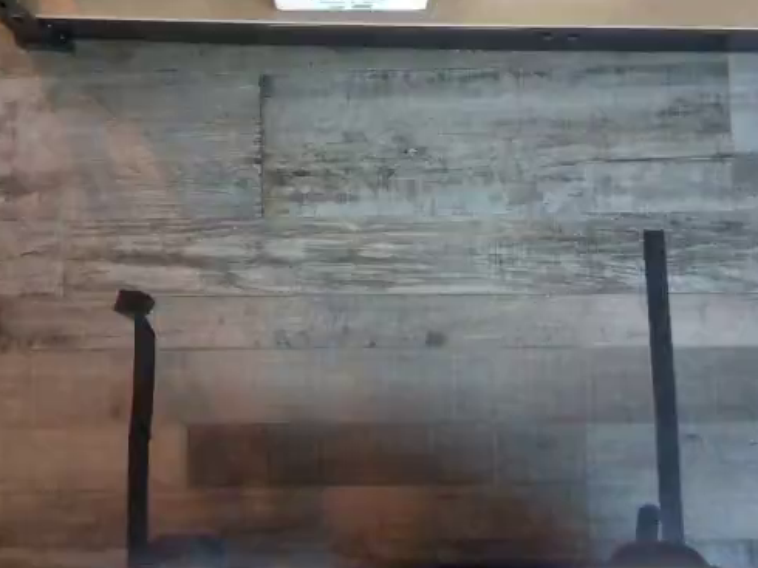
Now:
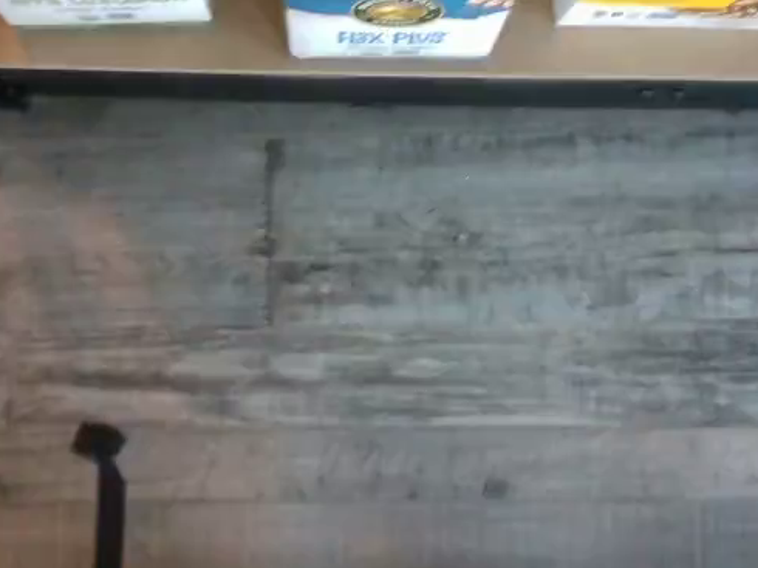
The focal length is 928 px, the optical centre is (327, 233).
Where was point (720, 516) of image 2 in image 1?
[603, 360]
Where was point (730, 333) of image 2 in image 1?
[616, 223]
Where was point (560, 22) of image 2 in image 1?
out of view
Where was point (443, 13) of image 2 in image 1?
out of view
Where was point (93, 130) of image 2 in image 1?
[125, 67]
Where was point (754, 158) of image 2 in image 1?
[638, 88]
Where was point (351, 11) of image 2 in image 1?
out of view
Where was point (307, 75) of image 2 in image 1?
[287, 23]
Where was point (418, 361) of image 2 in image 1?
[376, 245]
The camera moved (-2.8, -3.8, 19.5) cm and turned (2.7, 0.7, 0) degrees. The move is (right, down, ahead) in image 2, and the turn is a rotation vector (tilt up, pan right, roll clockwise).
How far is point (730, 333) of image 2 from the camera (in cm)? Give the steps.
Match in image 1: (616, 223)
Lens distortion: small
Without the rotation = (616, 223) rotated by (-2.7, -0.7, 0) degrees = (604, 267)
Disparity in x = 604 - 730 = -126 px
Pixels from centre = 604 - 327 = 277 px
Depth = (focal length · move right - pixels from centre · move ahead) / disparity = (928 · (-2.8) - 277 · 19.5) / (-126) = (-2598.4 - 5401.5) / (-126) = -7999.9 / (-126) = 63.5 cm
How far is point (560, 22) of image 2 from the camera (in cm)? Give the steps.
Match in image 1: out of view, so can't triangulate
Depth ≈ 58.4 cm
